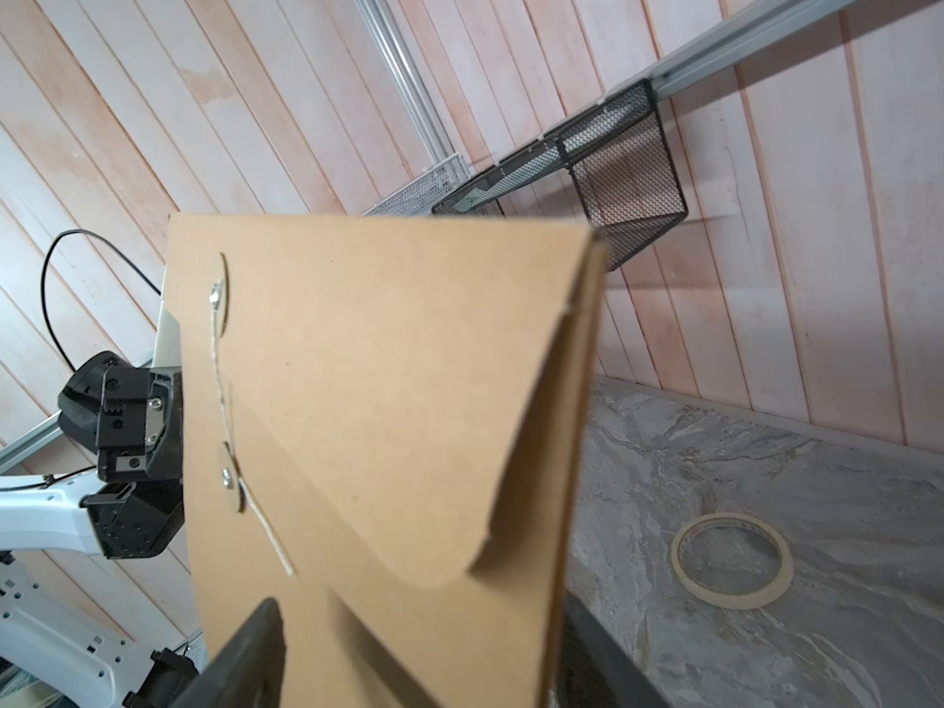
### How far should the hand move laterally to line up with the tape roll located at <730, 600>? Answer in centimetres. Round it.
Around 26cm to the right.

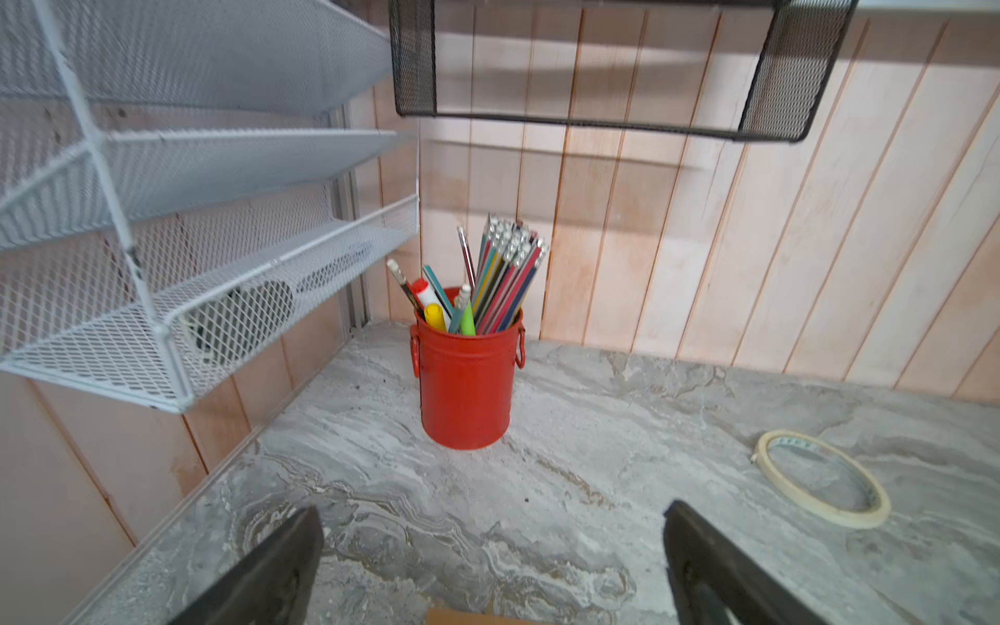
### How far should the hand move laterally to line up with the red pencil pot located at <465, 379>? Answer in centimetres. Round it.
Around 2cm to the left.

